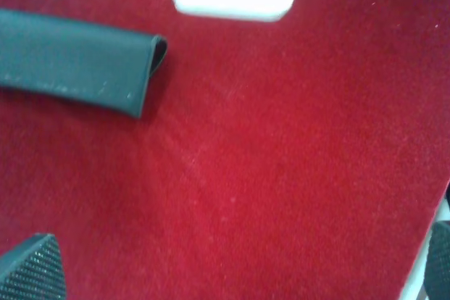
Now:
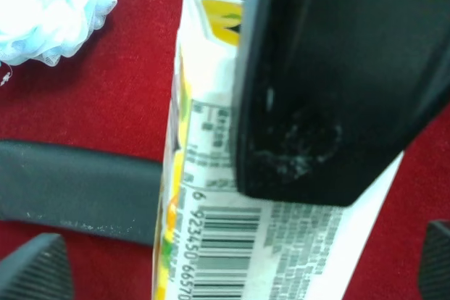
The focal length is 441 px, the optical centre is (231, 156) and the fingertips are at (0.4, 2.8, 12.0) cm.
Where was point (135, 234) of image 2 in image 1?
[105, 96]
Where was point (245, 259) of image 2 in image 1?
out of view
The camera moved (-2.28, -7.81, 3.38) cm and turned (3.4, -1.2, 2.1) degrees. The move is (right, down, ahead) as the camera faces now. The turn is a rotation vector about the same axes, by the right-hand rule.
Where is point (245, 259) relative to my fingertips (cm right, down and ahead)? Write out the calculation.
In image 1: out of view, so can't triangulate
Estimated depth ≈ 11.7 cm
Right of the camera = (x − centre x) × depth ÷ focal length = (245 − 231) × 11.7 ÷ 441 = 0.4 cm
Down from the camera = (y − centre y) × depth ÷ focal length = (259 − 156) × 11.7 ÷ 441 = 2.7 cm
From the fingertips = (right, down, depth) − fingertips = (0.4, 2.7, 11.7) − (0.4, 2.8, 12.0) = (0.0, -0.1, -0.3) cm
Between the fingers? yes
